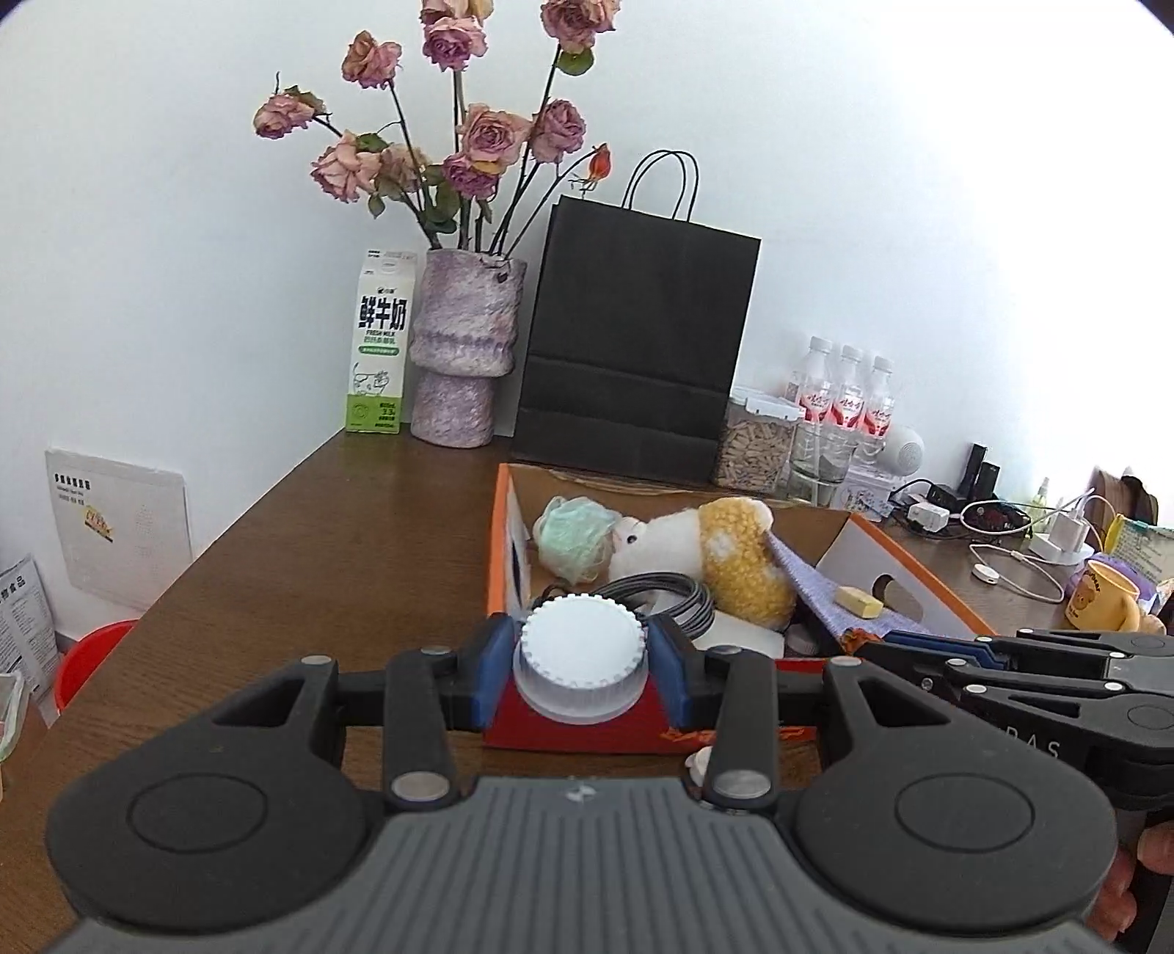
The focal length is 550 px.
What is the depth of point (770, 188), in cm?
66.7
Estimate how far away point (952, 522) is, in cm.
76.2
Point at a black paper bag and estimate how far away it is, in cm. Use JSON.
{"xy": [639, 346], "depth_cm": 63.6}
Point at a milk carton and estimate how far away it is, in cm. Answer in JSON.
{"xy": [380, 342], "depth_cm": 62.6}
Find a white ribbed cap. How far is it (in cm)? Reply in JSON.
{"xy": [580, 657], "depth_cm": 13.8}
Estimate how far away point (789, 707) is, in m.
0.094
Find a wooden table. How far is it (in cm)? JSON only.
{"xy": [331, 544], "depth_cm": 39.9}
